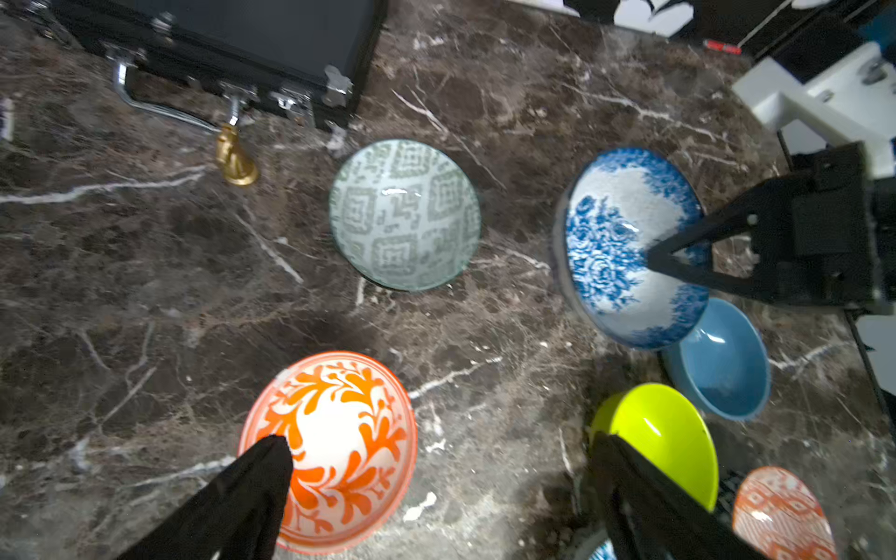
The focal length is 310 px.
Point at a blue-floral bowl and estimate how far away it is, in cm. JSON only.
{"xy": [630, 201], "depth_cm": 21.9}
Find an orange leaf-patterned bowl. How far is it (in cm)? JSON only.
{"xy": [337, 403], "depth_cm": 25.3}
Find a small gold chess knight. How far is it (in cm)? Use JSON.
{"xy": [238, 166], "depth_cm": 27.4}
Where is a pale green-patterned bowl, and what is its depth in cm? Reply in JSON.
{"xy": [406, 220], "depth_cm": 29.3}
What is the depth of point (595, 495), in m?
0.298
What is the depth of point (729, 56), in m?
0.557
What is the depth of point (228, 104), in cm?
31.3
